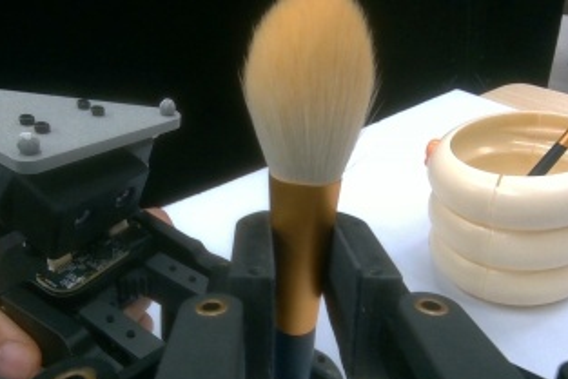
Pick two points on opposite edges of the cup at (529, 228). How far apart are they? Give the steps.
Physical size ≈ 12.7 cm
Endpoints: (529, 113), (529, 305)
Size in pixels = 305 − 113 = 192 px
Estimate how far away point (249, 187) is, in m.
0.46
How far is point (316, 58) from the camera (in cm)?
7.2
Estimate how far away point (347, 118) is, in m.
0.08
